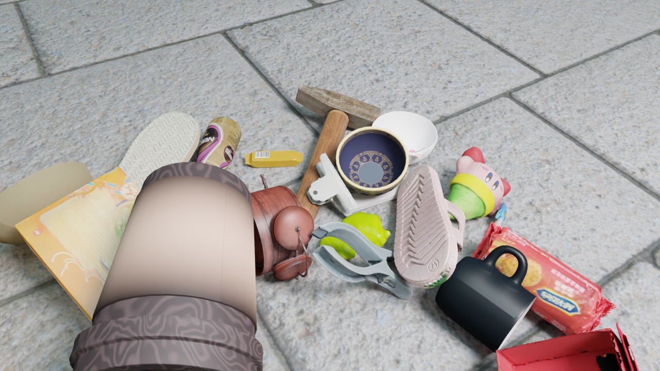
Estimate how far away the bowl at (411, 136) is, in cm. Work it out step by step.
Opposite edges: (385, 113), (427, 156)
Actual span ~ 10.6 cm
Apparent span = sqrt((427 - 385)**2 + (156 - 113)**2) = 60 px
Focal length ~ 470 px
Depth = focal length * actual span / apparent span = 470 * 10.6 / 60 = 83.0 cm
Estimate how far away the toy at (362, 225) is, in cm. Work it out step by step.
Opposite edges: (319, 245), (380, 220)
Actual span ~ 9.7 cm
Apparent span = sqrt((380 - 319)**2 + (245 - 220)**2) = 66 px
Depth = focal length * actual span / apparent span = 470 * 9.7 / 66 = 69.1 cm
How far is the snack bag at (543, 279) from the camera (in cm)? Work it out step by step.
Opposite edges: (479, 244), (599, 324)
Actual span ~ 19.2 cm
Apparent span = sqrt((599 - 479)**2 + (324 - 244)**2) = 144 px
Depth = focal length * actual span / apparent span = 470 * 19.2 / 144 = 62.7 cm
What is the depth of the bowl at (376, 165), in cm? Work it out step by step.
Opposite edges: (335, 161), (408, 161)
Actual span ~ 11.7 cm
Apparent span = 408 - 335 = 73 px
Depth = focal length * actual span / apparent span = 470 * 11.7 / 73 = 75.3 cm
